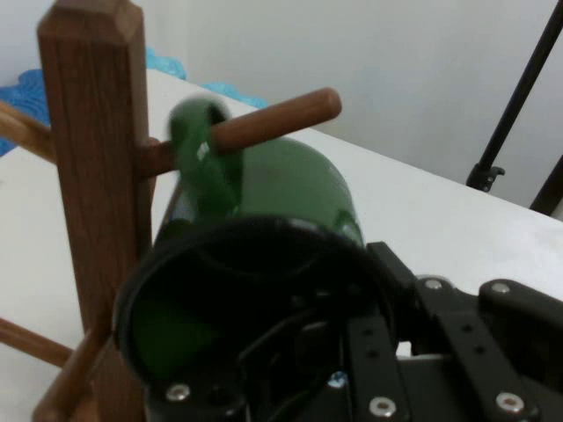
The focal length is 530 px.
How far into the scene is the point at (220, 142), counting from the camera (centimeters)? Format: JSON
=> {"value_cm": 15.4}
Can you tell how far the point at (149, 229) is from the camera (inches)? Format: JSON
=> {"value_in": 7.8}
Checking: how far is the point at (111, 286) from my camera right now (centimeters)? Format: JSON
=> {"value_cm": 19.0}
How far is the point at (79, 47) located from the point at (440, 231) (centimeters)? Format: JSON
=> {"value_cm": 47.8}
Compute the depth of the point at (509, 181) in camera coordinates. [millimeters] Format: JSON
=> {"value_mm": 1052}
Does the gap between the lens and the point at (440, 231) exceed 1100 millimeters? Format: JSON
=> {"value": false}
